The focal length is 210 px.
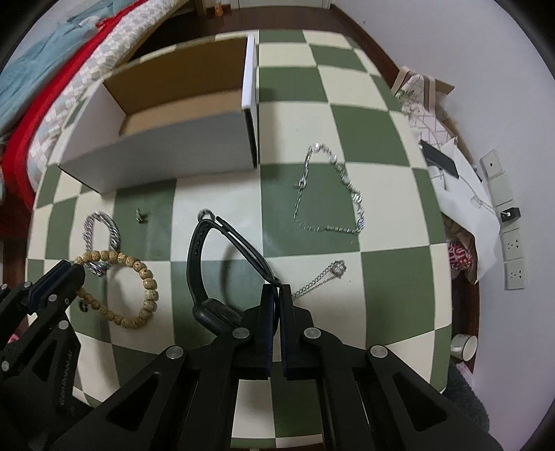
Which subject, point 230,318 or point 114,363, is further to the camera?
point 114,363

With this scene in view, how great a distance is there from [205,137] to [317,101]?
13.8 centimetres

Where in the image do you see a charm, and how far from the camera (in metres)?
[322, 278], 0.153 metres

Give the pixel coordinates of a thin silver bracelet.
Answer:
(332,194)

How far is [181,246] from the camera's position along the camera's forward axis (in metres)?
0.158

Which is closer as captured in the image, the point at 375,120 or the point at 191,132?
the point at 191,132

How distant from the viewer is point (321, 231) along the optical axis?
0.161 metres

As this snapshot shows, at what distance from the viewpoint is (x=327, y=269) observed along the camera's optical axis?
0.507ft

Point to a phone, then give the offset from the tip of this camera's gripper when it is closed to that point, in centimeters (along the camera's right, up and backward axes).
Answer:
(441, 160), offset (46.9, 25.2, -31.8)

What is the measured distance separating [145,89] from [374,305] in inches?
12.34

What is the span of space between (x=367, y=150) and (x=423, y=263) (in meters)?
0.117

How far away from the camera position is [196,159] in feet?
0.486

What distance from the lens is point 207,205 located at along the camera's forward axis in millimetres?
166

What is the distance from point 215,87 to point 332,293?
23.7 cm

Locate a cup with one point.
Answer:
(463, 346)

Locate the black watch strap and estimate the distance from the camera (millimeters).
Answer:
(197, 257), 131 millimeters

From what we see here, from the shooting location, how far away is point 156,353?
5.41 inches

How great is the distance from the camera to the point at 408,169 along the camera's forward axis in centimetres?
17.6

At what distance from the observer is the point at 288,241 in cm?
15.9

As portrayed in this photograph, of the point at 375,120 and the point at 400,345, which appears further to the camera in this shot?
the point at 375,120

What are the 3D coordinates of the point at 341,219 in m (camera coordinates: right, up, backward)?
(0.051, 0.012, -0.163)

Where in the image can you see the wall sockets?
[513, 249]

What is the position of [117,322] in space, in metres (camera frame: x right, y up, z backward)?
(-0.142, -0.078, -0.140)
